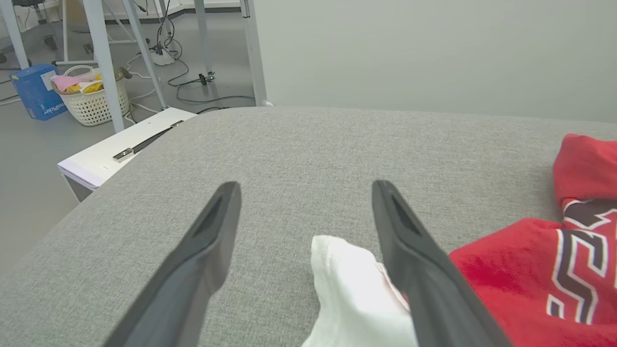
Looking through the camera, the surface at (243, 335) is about 19.4 cm away.
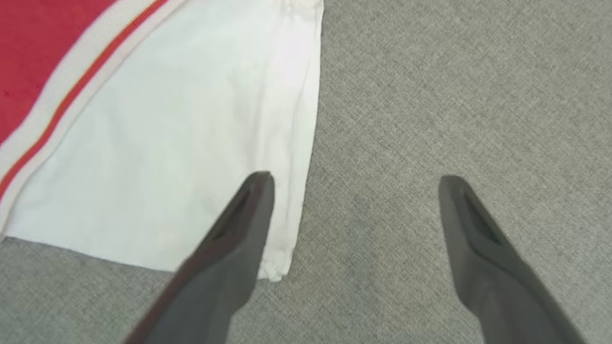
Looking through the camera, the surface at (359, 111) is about 19.1 cm away.
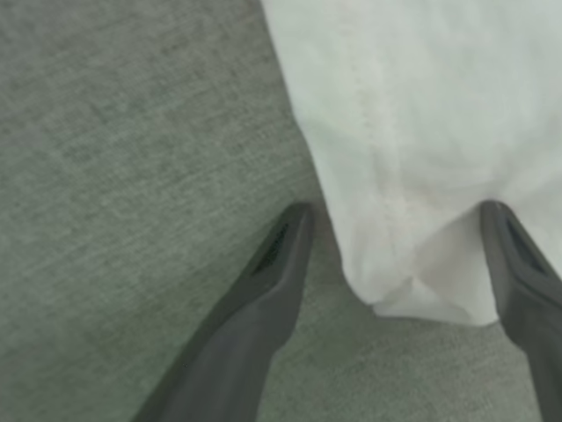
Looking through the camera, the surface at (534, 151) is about 9.5 cm away.
